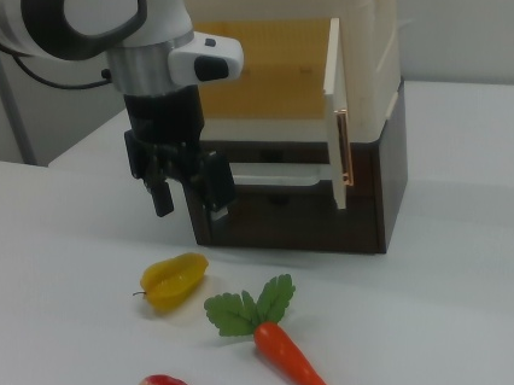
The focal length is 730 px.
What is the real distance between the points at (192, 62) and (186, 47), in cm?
1.4
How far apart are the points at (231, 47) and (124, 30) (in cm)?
11.6
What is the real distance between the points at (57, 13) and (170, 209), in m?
0.308
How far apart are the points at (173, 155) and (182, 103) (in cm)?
6.4
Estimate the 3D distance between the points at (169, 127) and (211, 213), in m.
0.102
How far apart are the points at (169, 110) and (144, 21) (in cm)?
9.2
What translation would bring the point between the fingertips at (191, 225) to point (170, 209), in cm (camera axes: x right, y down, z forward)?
-2.8, -1.9, 2.9
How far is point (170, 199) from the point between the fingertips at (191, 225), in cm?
4.7
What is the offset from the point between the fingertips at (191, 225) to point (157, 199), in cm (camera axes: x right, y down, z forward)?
-4.0, -2.9, 1.0
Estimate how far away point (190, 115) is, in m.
0.736
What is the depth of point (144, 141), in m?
0.743
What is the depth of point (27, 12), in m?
0.589
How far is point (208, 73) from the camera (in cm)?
70.6
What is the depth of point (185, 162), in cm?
75.6
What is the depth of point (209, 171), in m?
0.732
